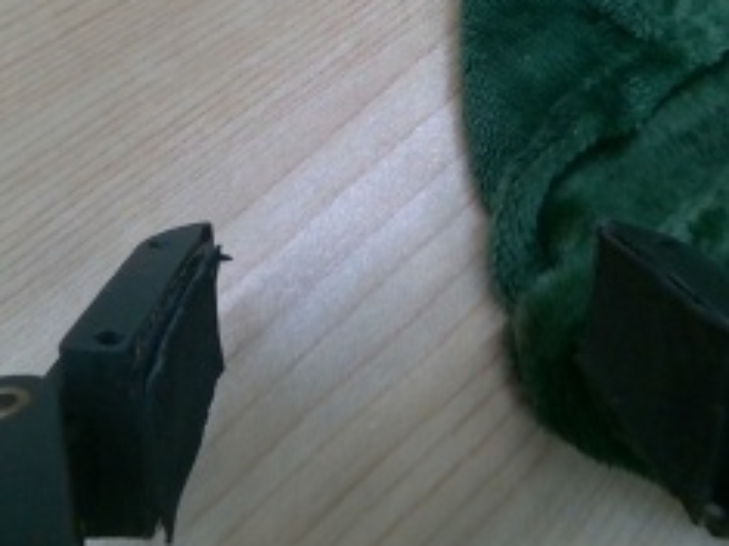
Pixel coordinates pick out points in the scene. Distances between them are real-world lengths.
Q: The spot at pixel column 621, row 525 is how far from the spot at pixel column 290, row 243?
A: 8.3 centimetres
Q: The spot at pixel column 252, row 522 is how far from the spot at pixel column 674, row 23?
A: 11.9 centimetres
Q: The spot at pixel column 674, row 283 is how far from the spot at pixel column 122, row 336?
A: 6.3 centimetres
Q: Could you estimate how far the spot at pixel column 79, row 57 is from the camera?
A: 13.9 centimetres
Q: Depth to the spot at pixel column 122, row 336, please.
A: 7.1 centimetres
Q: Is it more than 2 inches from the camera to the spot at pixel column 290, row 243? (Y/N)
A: Y
